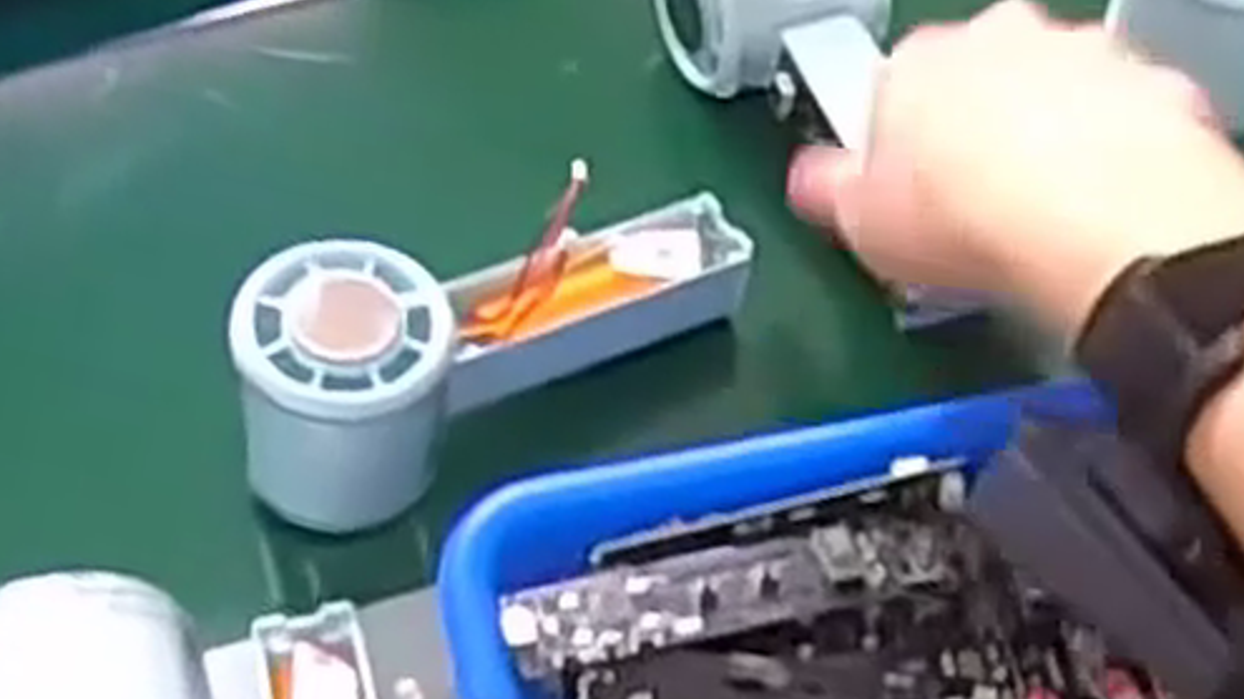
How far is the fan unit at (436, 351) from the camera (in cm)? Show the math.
Edge pixels: (228, 355), (746, 292)
Physical span ~ 14.6 cm
Span in pixels = sqrt((746 - 228)**2 + (355 - 292)**2) = 522 px
Focal length ~ 1880 px
Depth = focal length * physical span / span in pixels = 1880 * 14.6 / 522 = 52.6 cm
